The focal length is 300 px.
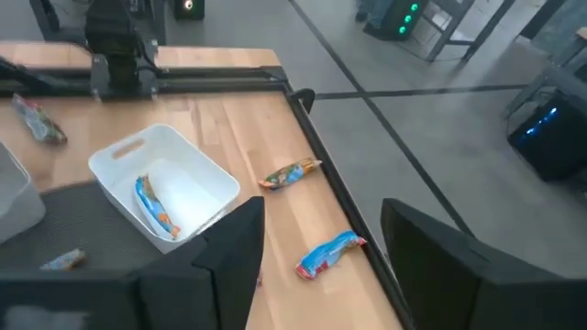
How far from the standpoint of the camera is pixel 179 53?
2.538 ft

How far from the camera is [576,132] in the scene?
218.5 centimetres

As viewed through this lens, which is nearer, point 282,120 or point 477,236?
point 282,120

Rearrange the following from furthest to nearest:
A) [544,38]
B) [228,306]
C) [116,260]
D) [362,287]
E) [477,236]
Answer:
[544,38] → [477,236] → [362,287] → [116,260] → [228,306]

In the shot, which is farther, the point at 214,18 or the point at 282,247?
the point at 214,18

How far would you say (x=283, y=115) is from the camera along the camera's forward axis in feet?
2.377

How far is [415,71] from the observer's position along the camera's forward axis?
9.795 feet

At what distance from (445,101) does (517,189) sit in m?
0.991

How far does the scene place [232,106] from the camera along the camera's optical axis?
2.294 feet

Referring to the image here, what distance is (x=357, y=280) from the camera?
502mm

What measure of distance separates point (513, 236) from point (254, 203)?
2.321 meters

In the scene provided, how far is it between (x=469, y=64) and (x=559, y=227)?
2113mm

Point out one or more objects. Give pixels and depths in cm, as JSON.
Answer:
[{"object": "white tub", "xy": [197, 188], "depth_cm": 53.3}]

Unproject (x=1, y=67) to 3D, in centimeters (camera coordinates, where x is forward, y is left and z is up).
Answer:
(51.8, 51.4, 16.9)

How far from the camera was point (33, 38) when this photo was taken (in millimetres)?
1932

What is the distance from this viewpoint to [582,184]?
243.0cm

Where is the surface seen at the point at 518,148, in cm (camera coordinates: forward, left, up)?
(253.4, -194.9, 12.5)

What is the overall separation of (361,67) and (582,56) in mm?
1726
